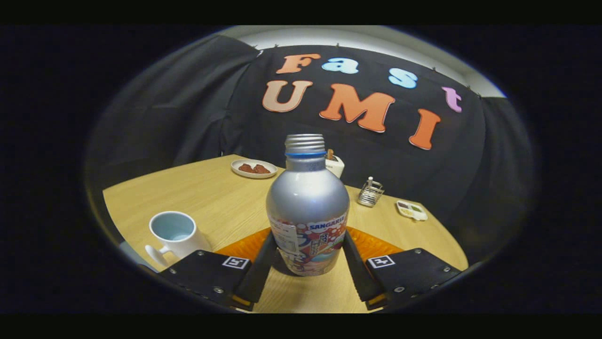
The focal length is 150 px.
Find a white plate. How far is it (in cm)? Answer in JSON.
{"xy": [254, 168], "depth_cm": 70.6}
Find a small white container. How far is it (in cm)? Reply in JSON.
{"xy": [335, 164], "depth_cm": 58.5}
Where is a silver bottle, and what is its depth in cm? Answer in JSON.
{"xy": [308, 207], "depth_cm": 9.8}
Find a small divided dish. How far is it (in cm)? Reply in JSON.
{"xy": [412, 210], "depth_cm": 59.1}
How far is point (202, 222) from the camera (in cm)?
26.3
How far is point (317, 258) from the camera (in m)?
0.12
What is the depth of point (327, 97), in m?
0.80
